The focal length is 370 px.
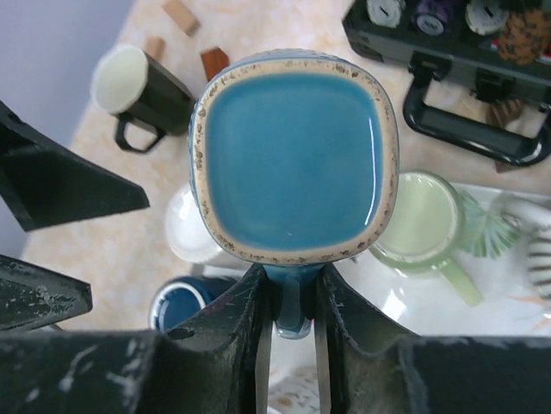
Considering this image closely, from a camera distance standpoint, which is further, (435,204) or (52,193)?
(435,204)

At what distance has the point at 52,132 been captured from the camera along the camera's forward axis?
66.4cm

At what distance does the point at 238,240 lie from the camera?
9.3 cm

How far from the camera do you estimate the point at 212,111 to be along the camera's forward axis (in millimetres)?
87

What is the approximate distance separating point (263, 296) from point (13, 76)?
0.666 m

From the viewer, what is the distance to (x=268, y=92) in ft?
0.284

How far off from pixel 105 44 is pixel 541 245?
728 mm

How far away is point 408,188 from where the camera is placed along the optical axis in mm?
290

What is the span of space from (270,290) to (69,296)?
8.7cm

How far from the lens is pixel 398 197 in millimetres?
292

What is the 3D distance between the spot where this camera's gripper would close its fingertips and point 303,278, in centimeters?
3.6

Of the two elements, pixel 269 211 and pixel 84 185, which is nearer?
pixel 269 211

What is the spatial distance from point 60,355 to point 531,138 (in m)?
0.362

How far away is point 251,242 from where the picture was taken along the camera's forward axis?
0.304ft

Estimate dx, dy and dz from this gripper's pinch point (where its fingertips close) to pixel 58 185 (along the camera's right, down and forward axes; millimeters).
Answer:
(-131, -34, 71)

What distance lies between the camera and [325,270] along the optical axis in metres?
0.118

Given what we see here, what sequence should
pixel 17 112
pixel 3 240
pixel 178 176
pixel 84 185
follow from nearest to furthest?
pixel 84 185 → pixel 178 176 → pixel 17 112 → pixel 3 240

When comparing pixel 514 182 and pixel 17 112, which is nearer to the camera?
pixel 514 182

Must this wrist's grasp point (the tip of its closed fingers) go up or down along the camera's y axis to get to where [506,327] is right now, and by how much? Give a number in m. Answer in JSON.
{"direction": "down", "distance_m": 0.086}

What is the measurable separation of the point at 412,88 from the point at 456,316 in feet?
0.721

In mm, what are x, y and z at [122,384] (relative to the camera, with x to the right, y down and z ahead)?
(-13, 15, 32)

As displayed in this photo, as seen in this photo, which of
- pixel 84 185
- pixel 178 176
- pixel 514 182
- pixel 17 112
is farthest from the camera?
pixel 17 112

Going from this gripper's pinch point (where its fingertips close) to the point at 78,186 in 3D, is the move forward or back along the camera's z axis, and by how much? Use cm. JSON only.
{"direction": "forward", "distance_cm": 7.2}

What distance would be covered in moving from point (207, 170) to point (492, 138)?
12.10 inches

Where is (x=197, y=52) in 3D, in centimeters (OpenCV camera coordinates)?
(-11.2, -22.5, 55.1)

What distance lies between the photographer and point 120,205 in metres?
0.229

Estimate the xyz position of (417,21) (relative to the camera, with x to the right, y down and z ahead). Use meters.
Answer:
(0.139, -0.181, 0.352)
